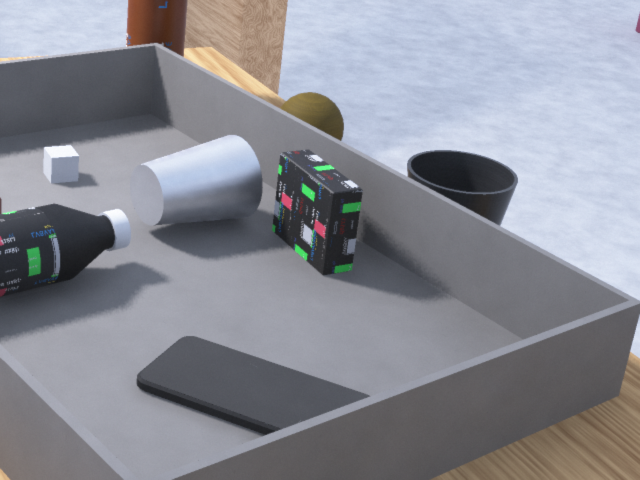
Query: What's the distance between the block seen at (x=61, y=164) and point (x=519, y=251)? (Unit: cm) Round it.
Result: ~41 centimeters
Query: the depth at the block seen at (x=61, y=164)? (Unit: cm) Round it.
Result: ~108 centimeters
Query: From the camera, how far is the cup seen at (x=199, y=184)? (Unit: cm) Round it.
Result: ~99 centimeters
Query: Given 60 centimeters, is the box seen at (x=316, y=211) nearer the camera than that? Write 1 for yes and 0 for no.
Result: 0
Query: Length of the straight line joining the phone seen at (x=240, y=386) and the cup seen at (x=199, y=184)? (Unit: cm) Round it.
Result: ~24 centimeters
